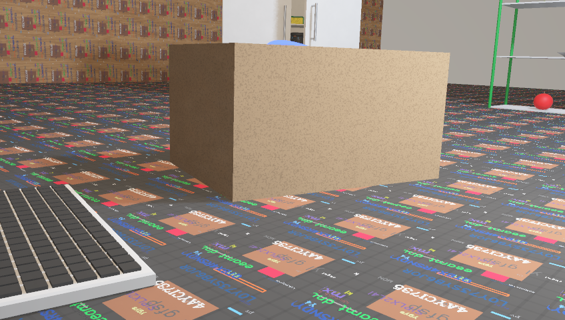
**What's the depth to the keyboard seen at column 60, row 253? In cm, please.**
47.9

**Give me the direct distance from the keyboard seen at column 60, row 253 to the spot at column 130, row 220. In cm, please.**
15.4

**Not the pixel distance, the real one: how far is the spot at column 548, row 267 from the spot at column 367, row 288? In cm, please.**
20.5

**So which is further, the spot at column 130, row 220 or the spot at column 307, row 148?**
spot at column 307, row 148

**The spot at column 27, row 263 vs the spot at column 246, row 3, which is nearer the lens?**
spot at column 27, row 263

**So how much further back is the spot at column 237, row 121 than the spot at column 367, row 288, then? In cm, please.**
24.3

